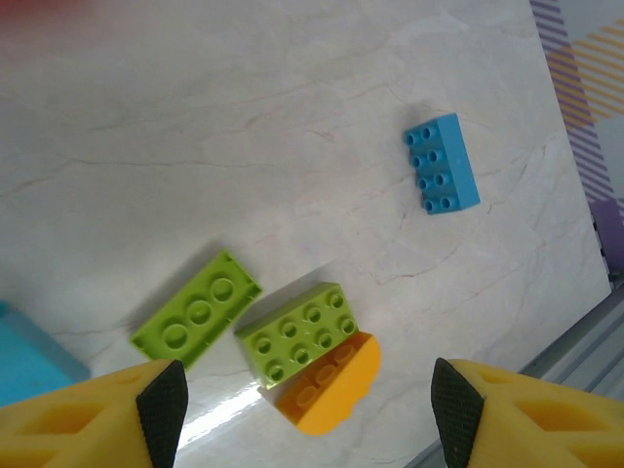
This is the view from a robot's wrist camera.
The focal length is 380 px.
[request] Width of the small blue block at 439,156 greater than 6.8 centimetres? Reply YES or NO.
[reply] NO.
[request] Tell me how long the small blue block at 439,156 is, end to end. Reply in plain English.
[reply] About 6.2 centimetres.
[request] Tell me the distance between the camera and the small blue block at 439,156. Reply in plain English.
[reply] Around 25.1 centimetres.
